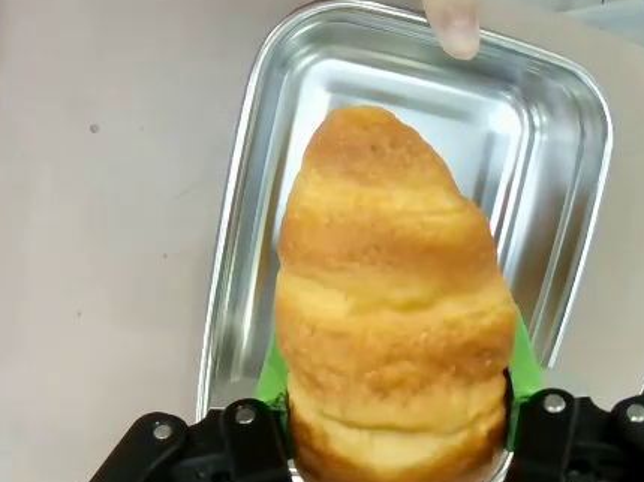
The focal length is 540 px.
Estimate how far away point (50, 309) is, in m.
0.211
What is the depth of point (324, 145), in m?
0.111
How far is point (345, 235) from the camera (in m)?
0.103
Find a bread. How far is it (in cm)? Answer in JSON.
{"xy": [393, 300], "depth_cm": 10.3}
